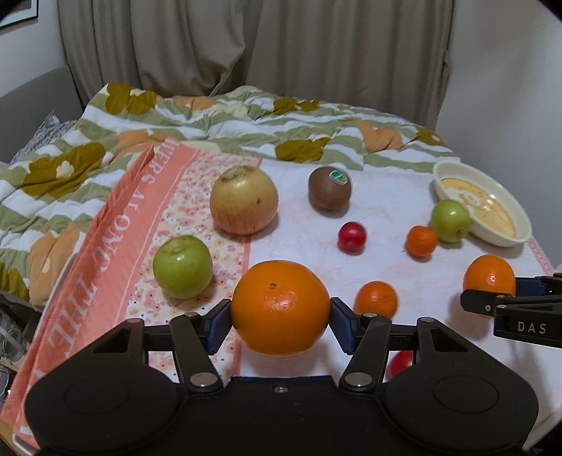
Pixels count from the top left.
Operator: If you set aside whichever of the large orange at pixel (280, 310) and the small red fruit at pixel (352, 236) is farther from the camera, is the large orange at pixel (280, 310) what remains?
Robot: Yes
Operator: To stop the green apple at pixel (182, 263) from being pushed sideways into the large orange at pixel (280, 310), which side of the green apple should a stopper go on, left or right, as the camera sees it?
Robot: Right
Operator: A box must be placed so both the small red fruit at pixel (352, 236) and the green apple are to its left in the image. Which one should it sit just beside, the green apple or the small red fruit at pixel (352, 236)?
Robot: The small red fruit
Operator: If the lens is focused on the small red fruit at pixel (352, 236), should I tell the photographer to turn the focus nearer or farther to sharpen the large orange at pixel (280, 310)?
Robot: Nearer
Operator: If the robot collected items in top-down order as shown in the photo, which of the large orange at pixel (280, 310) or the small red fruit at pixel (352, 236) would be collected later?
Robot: The large orange
